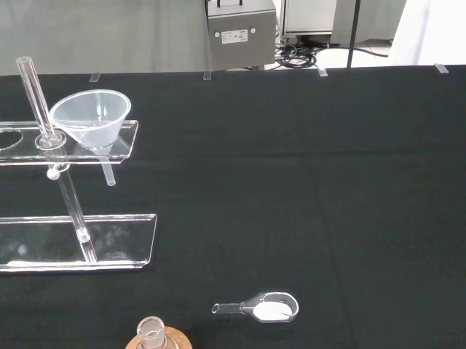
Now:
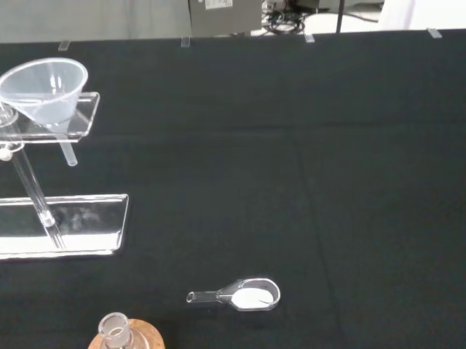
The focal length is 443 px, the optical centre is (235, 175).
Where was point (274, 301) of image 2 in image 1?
[292, 314]
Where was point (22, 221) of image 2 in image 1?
[60, 237]
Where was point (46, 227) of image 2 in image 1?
[82, 243]
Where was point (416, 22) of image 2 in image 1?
[424, 57]
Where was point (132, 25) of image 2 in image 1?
[154, 58]
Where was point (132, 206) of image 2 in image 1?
[160, 225]
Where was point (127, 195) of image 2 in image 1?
[155, 215]
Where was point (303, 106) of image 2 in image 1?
[317, 135]
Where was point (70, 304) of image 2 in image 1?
[104, 313]
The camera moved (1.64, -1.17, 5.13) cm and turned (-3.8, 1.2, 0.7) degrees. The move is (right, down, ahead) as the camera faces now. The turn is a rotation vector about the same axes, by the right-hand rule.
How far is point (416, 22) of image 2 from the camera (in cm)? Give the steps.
Match in image 1: (424, 57)
Lens distortion: small
With the camera's turn undone = (424, 57) rotated by (3.8, -1.2, -0.7) degrees = (415, 24)
Disparity in y = 24 − 22 = 2 px, too small to triangulate
Depth by eye ≈ 150.0 cm
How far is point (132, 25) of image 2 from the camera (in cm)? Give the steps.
Match in image 1: (154, 58)
Lens distortion: small
With the camera's turn undone = (154, 58) rotated by (3.8, -1.2, -0.7) degrees = (141, 26)
Disparity in x = 141 − 132 = 9 px, too small to triangulate
Depth by eye ≈ 162.8 cm
